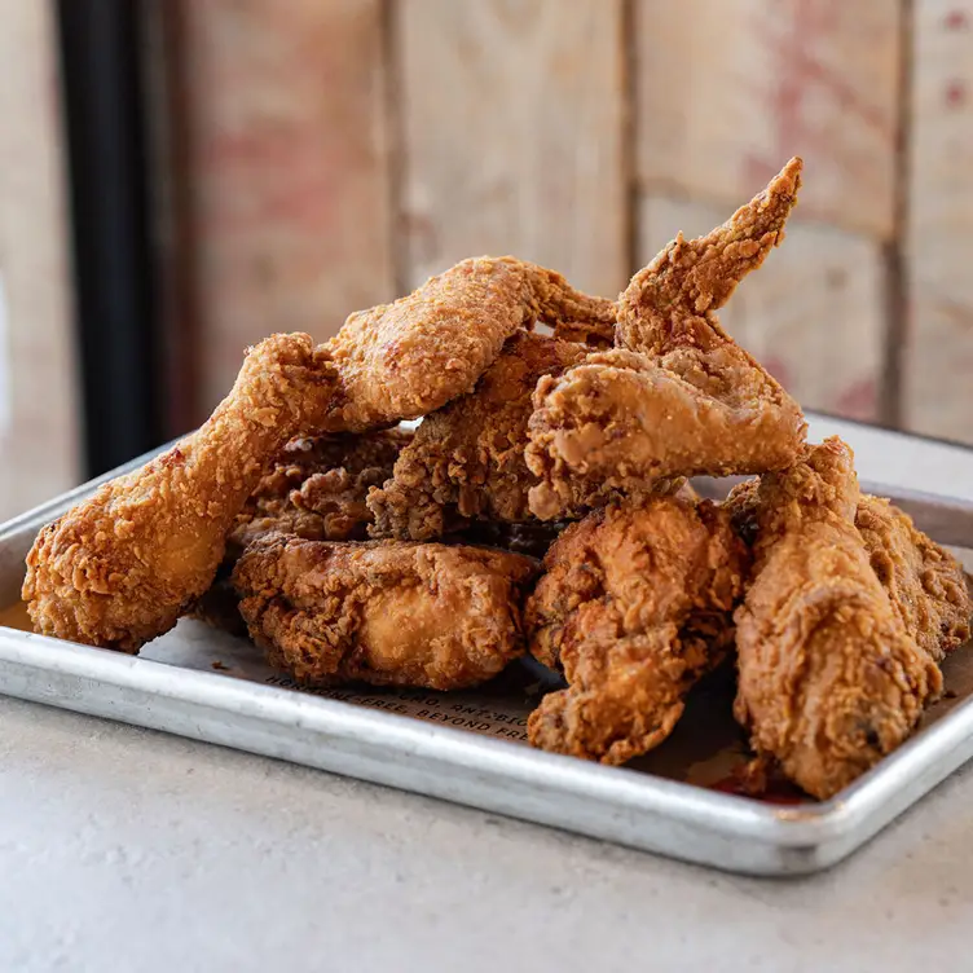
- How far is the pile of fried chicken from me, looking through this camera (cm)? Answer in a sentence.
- The range from the camera to the pile of fried chicken is 87.0 centimeters.
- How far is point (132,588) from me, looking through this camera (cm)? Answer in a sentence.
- The range from the camera to point (132,588) is 86.7 centimeters.
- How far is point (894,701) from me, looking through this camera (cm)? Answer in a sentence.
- The range from the camera to point (894,701) is 76.5 centimeters.
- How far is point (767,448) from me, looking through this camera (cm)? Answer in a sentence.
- The range from the camera to point (767,448) is 81.3 centimeters.
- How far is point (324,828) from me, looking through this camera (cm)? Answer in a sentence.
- The range from the camera to point (324,828) is 77.9 centimeters.
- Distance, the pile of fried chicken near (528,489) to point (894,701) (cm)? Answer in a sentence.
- Between the pile of fried chicken near (528,489) and point (894,701), the distance is 16.7 centimeters.
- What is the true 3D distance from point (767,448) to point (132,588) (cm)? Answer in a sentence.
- The distance separating point (767,448) and point (132,588) is roughly 22.8 centimeters.
